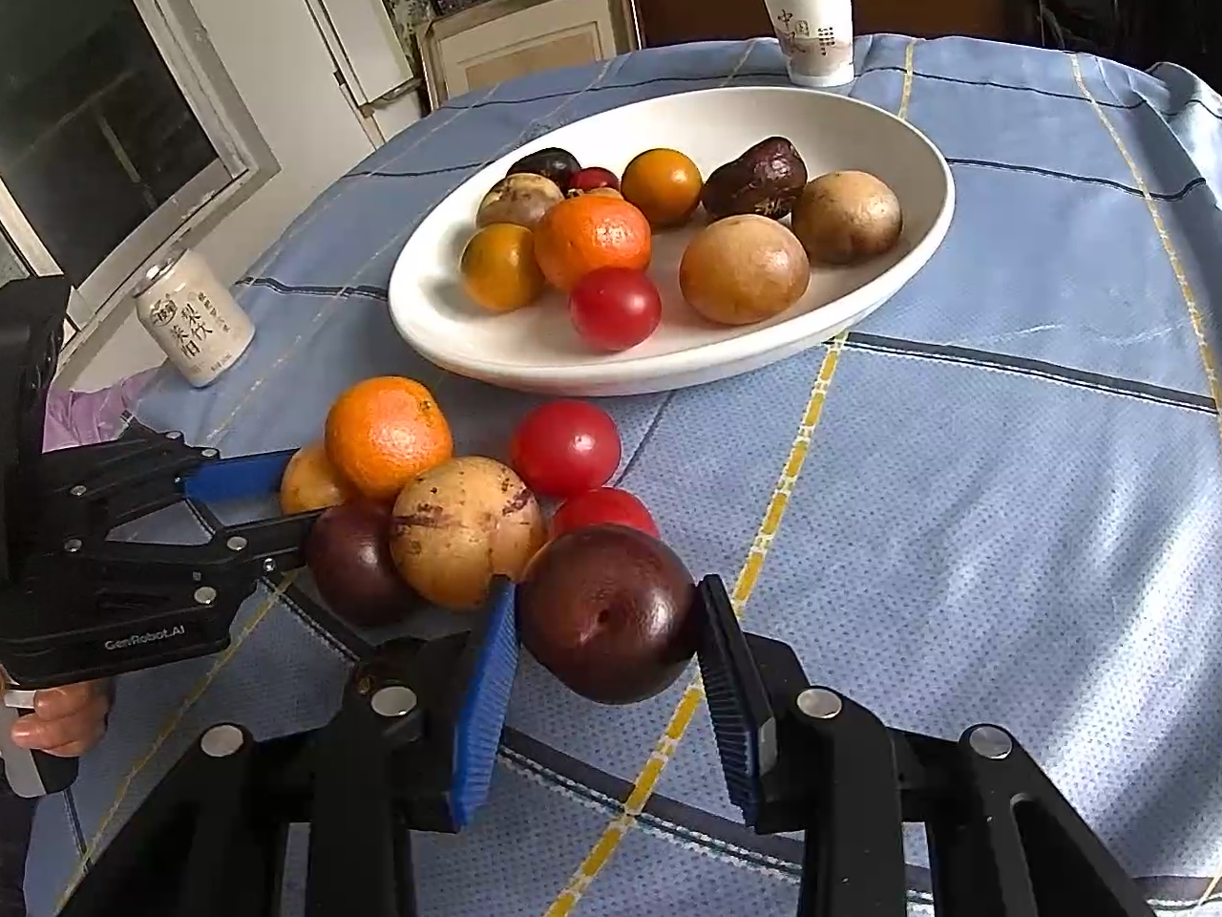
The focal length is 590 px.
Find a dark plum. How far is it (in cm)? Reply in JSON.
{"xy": [606, 614], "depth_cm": 11.1}
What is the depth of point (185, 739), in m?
0.162
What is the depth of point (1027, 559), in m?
0.128
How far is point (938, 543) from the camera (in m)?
0.141
